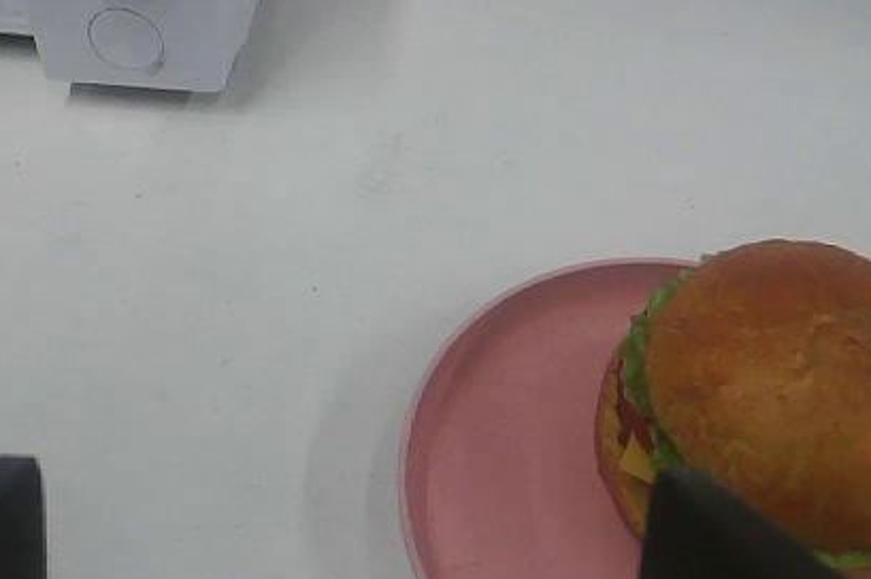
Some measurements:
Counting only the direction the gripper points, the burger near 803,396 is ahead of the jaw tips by 15.8 cm.
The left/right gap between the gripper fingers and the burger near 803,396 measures 12.7 cm right.
